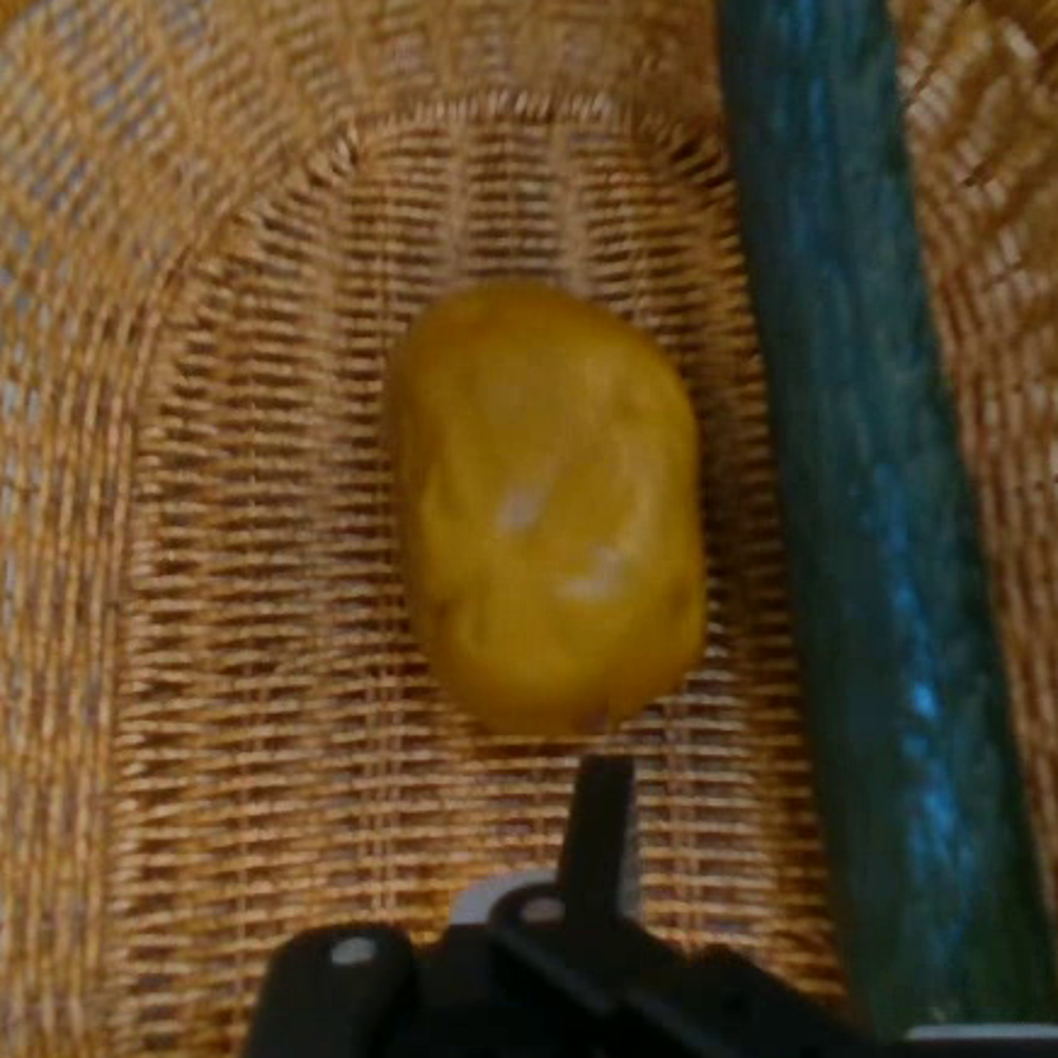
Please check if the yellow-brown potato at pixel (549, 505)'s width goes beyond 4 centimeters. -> yes
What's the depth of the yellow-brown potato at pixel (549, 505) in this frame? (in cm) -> 26.7 centimeters
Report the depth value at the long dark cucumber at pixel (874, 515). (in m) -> 0.270 meters
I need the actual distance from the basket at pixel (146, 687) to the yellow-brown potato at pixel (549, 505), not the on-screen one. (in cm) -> 10.1 centimeters
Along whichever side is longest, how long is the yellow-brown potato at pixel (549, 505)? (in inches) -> 3.6 inches
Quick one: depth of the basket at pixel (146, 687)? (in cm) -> 30.5 centimeters
